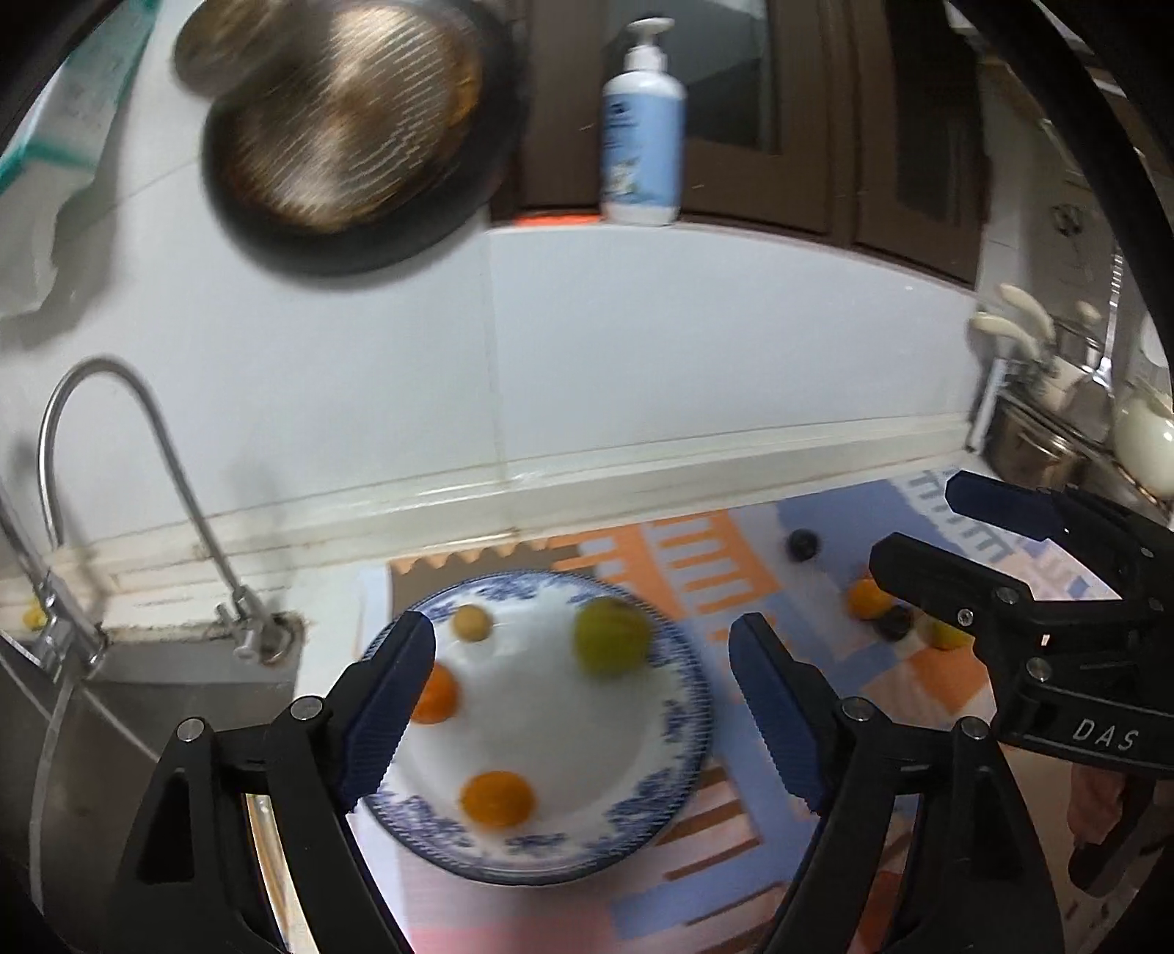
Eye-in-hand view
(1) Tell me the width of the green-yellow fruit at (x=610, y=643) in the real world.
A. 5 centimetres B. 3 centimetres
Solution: A.
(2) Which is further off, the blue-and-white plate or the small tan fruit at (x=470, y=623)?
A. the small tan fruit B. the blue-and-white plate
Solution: A.
